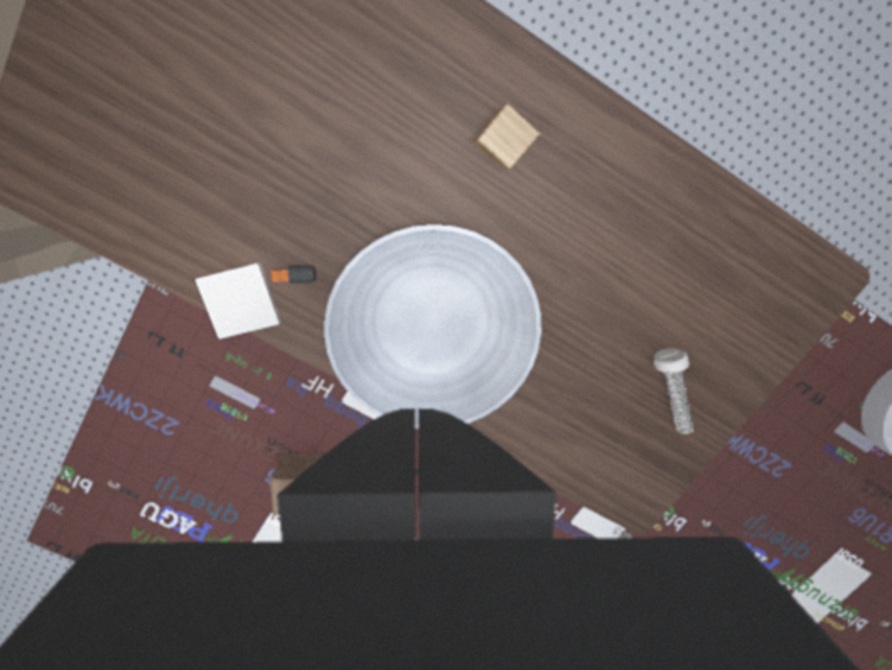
How far should the hand move laterally to line up with the bolt?
[a] right 0.20 m
[b] left 0.20 m
a
How far to the left or right of where the gripper is pointing is the plug?
[a] left 0.09 m
[b] right 0.09 m
a
what sideways move puts the gripper in line with the cube located at <506, 137>?
[a] left 0.06 m
[b] right 0.06 m
b
With respect to the gripper, is the tile located at <238, 301> located on the left or on the right?
[a] left
[b] right
a
displacement to the surface at <179, 456>, fingertip origin, gripper axes
[a] right 0.20 m, then up 0.14 m, then forward 0.18 m
[b] right 0.20 m, then down 0.14 m, then forward 0.18 m
[c] left 0.20 m, then down 0.14 m, then forward 0.18 m
[d] left 0.20 m, then up 0.14 m, then forward 0.18 m
c
Quick sanity check: is the surface at <329, 383> closer than 0.4 m to the end effector tips?
[a] Yes
[b] No
a
you're the gripper. is the surface at <840, 294> less than 0.5 m from your fingertips?
[a] No
[b] Yes
b
